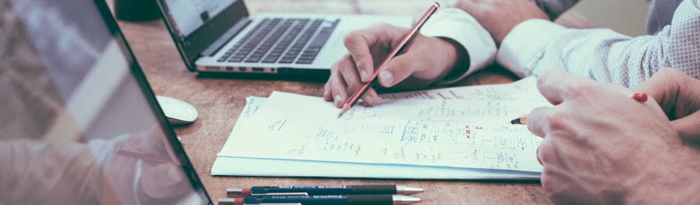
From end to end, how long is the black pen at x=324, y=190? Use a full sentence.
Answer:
At its longest, the black pen at x=324, y=190 measures roughly 151 mm.
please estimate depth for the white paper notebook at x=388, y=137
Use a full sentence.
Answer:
The estimated depth of the white paper notebook at x=388, y=137 from the camera is 468 mm.
